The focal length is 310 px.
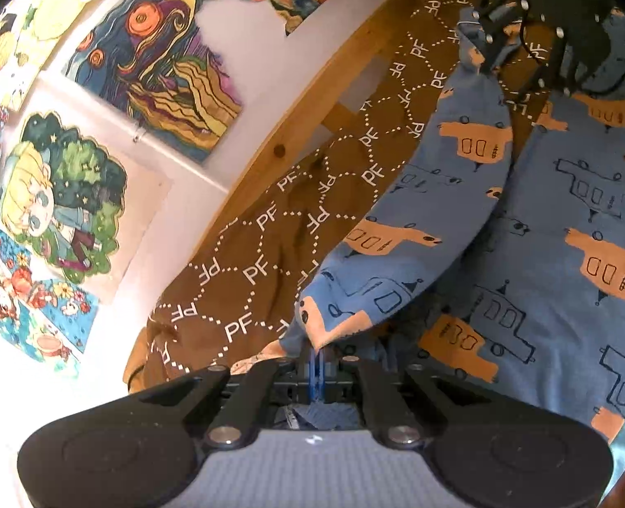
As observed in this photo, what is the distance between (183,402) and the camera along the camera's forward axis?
0.07 meters

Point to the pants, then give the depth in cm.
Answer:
(559, 217), 19.2 cm

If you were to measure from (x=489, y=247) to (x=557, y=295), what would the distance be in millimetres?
77

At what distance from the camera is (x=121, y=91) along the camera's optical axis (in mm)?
402

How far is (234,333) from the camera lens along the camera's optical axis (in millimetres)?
297

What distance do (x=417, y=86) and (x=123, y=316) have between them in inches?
25.99

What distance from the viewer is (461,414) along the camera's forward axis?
2.32 inches

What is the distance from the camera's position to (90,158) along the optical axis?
0.41 metres

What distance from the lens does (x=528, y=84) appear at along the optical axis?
0.24m

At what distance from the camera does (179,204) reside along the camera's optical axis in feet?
1.62

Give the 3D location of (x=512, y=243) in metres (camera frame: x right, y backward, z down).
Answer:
(0.168, -0.216, -0.011)

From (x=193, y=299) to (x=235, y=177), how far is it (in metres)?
0.25

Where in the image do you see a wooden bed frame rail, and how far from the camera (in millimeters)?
[295, 139], 463 millimeters

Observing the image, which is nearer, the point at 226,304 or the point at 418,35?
the point at 226,304

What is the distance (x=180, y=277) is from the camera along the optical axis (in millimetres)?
381

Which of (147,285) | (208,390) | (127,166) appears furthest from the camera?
(147,285)

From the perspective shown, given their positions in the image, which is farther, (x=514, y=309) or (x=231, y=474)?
(x=514, y=309)

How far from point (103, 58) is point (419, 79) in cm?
55.2

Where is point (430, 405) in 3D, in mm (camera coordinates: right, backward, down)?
(31, -68, 39)
